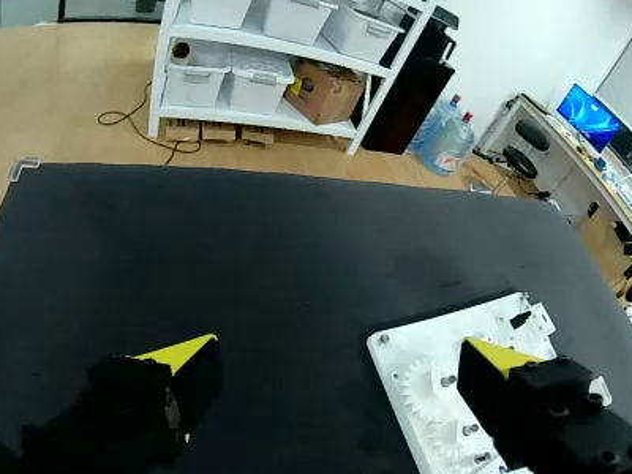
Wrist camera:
**How far does the camera sit from the point at [569, 15]?**
approximately 167.6 centimetres

**What is the distance between the camera and the board located at [425, 379]?**
approximately 26.4 centimetres

**So how far away from us is the point at [223, 405] in this picture?**
approximately 21.5 centimetres

**Would the point at [512, 57] be farther from the viewpoint than the point at [435, 432]? (Y/N)**
Y

**Please tell me the depth of the point at [547, 274] as seen from the camera.**
approximately 52.7 centimetres

**How far does the camera sit from the point at [277, 389]?**
approximately 23.9 centimetres

**Could you tell me how far apart the board located at [425, 379] and the point at [512, 57] really are?**
approximately 272.7 centimetres

**How far off is the point at [435, 432] from the point at [569, 15]?**
approximately 315.2 centimetres

